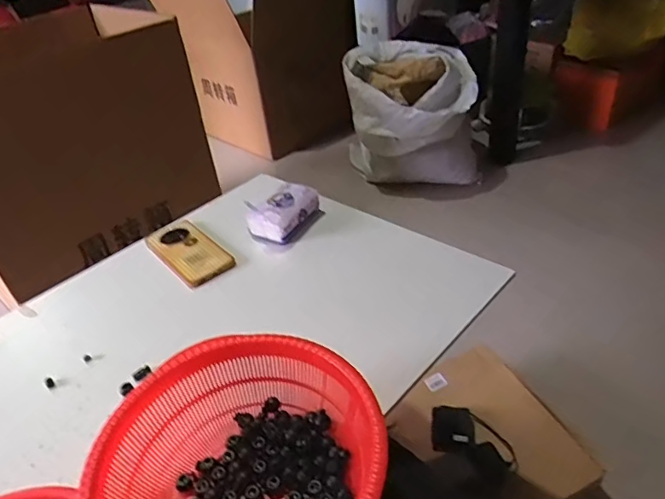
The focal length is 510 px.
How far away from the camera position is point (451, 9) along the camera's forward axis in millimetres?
2294

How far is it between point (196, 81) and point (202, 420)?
6.328ft

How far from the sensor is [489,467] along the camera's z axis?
875mm

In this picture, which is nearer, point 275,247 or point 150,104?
point 275,247

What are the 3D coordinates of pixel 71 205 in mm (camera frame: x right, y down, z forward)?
(-632, -107, 1221)

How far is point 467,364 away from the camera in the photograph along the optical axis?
1.007 meters

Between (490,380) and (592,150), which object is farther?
(592,150)

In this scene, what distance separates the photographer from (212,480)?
0.457 m

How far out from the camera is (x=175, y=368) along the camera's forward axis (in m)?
0.469

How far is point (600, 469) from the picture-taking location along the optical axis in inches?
34.11

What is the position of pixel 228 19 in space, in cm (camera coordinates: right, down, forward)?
(-37.0, -82.1, 180.3)

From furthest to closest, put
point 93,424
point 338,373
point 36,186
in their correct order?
point 36,186
point 93,424
point 338,373

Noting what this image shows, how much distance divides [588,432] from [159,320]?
122.1cm

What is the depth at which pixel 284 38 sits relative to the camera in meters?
1.707

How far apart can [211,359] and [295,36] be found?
1442mm

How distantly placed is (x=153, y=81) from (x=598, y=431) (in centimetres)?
147.3

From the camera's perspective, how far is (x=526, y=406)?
3.138 feet

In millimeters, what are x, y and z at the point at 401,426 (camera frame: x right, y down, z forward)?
(131, 338, 972)

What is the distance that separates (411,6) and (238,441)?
8.290 ft

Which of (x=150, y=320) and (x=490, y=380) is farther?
(x=490, y=380)

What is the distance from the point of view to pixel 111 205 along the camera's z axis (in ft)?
4.227

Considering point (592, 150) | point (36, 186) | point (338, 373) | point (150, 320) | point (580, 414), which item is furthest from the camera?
point (592, 150)

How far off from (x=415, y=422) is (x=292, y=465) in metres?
0.573
